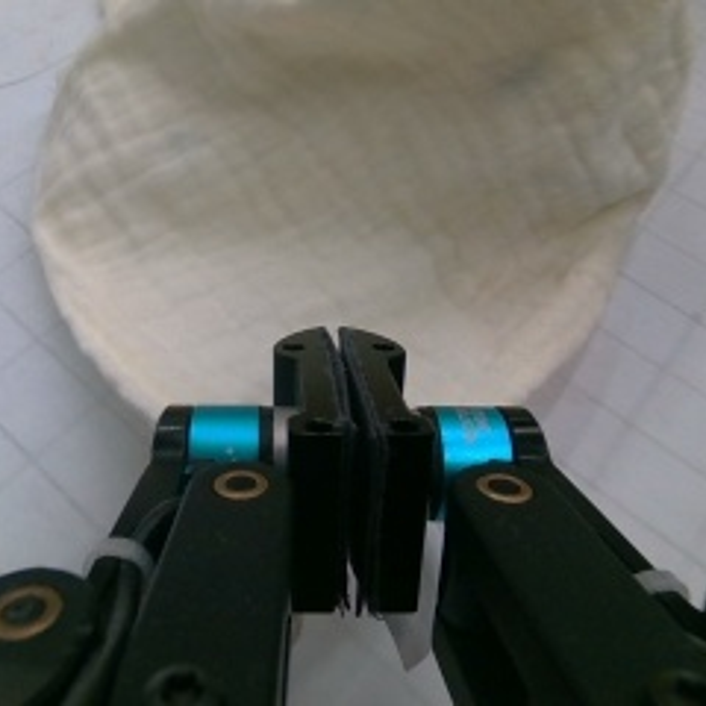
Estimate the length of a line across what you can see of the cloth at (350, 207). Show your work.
Actual span ≈ 17.1 cm
Endpoints: (36, 207), (642, 207)
Span in the image = 642 − 36 = 606 px
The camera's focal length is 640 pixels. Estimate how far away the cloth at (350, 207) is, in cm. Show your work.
Depth = focal length × actual span ÷ span in the image = 640 × 17.1 ÷ 606 = 18.1 cm
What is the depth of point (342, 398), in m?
0.090
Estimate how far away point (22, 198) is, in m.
0.179
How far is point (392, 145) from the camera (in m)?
0.183
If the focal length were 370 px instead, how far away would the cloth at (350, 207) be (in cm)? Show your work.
Depth = focal length × actual span ÷ span in the image = 370 × 17.1 ÷ 606 = 10.4 cm
